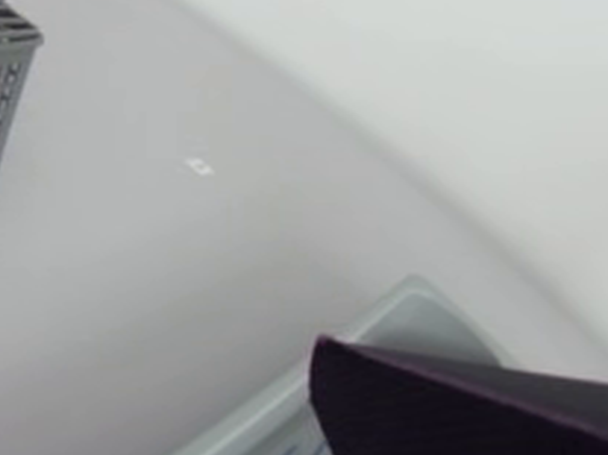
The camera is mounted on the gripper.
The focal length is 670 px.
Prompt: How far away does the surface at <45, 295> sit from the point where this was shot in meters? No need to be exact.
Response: around 0.33 m

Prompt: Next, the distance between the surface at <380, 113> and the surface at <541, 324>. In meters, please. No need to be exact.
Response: around 0.29 m

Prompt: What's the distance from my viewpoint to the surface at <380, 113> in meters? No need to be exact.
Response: around 0.72 m

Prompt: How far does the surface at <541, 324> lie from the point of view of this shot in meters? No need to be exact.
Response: around 0.59 m

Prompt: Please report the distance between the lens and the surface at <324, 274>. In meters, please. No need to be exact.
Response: around 0.48 m

